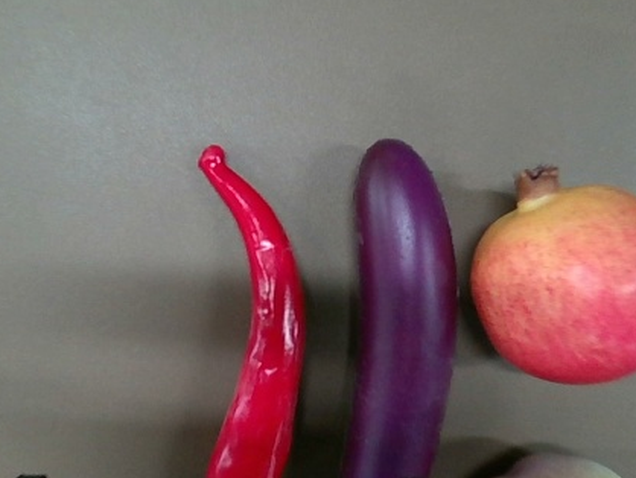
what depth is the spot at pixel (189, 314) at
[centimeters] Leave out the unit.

26.2

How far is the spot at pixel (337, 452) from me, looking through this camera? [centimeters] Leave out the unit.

27.6

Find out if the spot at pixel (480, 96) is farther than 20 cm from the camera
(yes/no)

Yes.

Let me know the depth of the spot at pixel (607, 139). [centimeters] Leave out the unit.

28.6

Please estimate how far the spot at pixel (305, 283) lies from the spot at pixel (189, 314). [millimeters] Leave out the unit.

54

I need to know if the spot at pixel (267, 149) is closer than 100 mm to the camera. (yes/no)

No.

